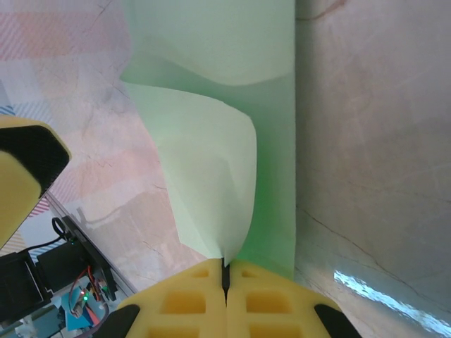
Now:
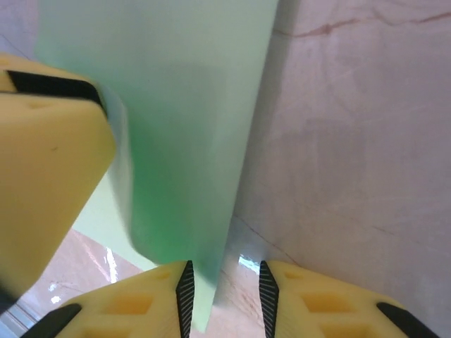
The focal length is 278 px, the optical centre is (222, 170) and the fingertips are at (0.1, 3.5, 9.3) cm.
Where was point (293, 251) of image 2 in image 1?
[360, 240]
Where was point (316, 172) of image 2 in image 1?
[365, 147]
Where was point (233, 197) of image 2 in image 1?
[292, 188]
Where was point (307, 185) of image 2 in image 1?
[359, 163]
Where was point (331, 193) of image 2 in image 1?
[386, 167]
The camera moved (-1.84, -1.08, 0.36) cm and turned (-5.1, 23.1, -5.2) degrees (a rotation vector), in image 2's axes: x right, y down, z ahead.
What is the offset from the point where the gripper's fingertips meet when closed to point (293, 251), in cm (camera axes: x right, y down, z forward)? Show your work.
Match in image 1: (360, 240)
Lens distortion: small
Without the rotation = (360, 240) rotated by (5.1, -23.1, 5.2) degrees = (232, 214)
Disparity in x = 232 − 293 = -61 px
Pixels from centre = 232 − 222 = 10 px
Depth = (focal length × move right − pixels from centre × move ahead) / disparity = (278 × (-1.84) − 10 × 0.36) / (-61) = (-511.52 − 3.6) / (-61) = -515.12 / (-61) = 8.4 cm
Right of the camera = (x − centre x) × depth / focal length = (293 − 222) × 8.4 / 278 = 2.1 cm
Down from the camera = (y − centre y) × depth / focal length = (251 − 170) × 8.4 / 278 = 2.4 cm
From the fingertips = (right, down, depth) − fingertips = (2.1, 2.4, 8.4) − (0.1, 3.5, 9.3) = (2.0, -1.1, -0.9) cm
Would the fingertips close on that exact spot? maybe
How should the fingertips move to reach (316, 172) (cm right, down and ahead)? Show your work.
Match in image 1: (365, 147)
Lens distortion: small
Without the rotation = (365, 147) rotated by (5.1, -23.1, 5.2) degrees = (245, 132)
Disparity in x = 245 − 316 = -71 px
Pixels from centre = 245 − 222 = 23 px
Depth = (focal length × move right − pixels from centre × move ahead) / disparity = (278 × (-1.84) − 23 × 0.36) / (-71) = (-511.52 − 8.28) / (-71) = -519.8 / (-71) = 7.3 cm
Right of the camera = (x − centre x) × depth / focal length = (316 − 222) × 7.3 / 278 = 2.5 cm
Down from the camera = (y − centre y) × depth / focal length = (172 − 170) × 7.3 / 278 = 0.1 cm
From the fingertips = (right, down, depth) − fingertips = (2.5, 0.1, 7.3) − (0.1, 3.5, 9.3) = (2.4, -3.4, -2.0) cm
Would the fingertips close on that exact spot? no
